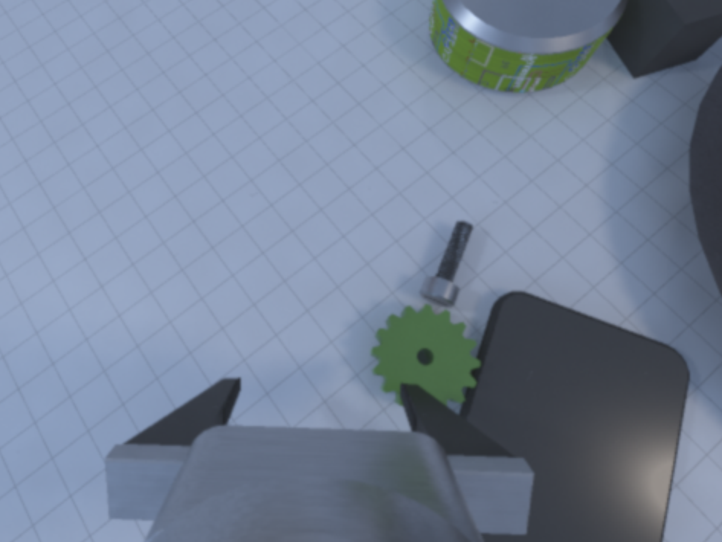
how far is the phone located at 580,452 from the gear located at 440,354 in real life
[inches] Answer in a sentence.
The actual distance between the gear located at 440,354 and the phone located at 580,452 is close to 2.4 inches.
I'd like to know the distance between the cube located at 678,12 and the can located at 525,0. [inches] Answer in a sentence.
The straight-line distance between the cube located at 678,12 and the can located at 525,0 is 2.5 inches.
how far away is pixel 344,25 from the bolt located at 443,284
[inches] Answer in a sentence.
Going straight from the bolt located at 443,284 to pixel 344,25 covers 6.2 inches.
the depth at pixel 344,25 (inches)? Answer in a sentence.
Pixel 344,25 sits 8.9 inches from the camera.
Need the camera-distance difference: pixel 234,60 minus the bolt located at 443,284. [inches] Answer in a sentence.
Compared with the bolt located at 443,284, pixel 234,60 is farther from the lens by 1.7 inches.
